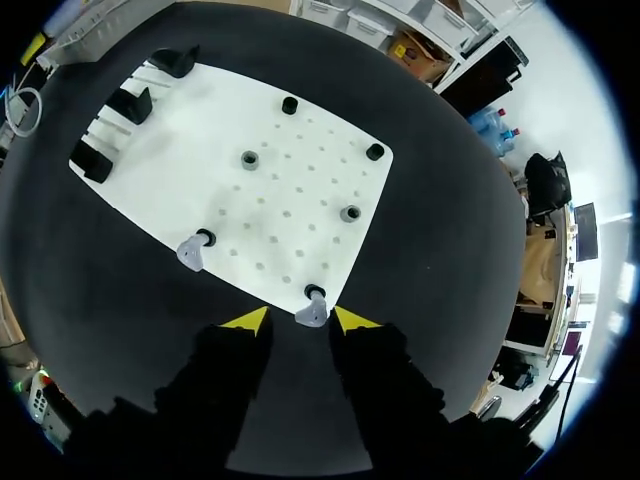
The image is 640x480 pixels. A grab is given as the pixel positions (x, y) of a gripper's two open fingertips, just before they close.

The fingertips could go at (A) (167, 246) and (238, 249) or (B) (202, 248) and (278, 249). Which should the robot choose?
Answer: A

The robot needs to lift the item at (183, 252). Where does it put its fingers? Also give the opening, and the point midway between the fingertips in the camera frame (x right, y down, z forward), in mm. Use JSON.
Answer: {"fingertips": [[176, 242], [227, 255]], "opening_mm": 37, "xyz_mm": [-68, 10, 122]}

